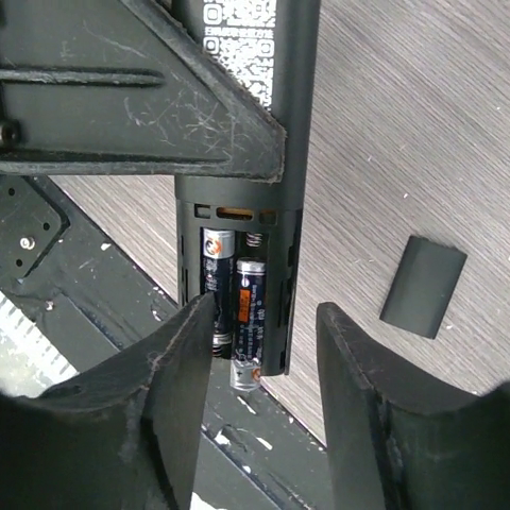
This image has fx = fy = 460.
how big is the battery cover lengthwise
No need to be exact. Looks like 6 centimeters.
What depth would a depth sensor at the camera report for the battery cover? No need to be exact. The camera is 31 centimeters from the battery cover.
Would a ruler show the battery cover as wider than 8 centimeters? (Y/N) N.
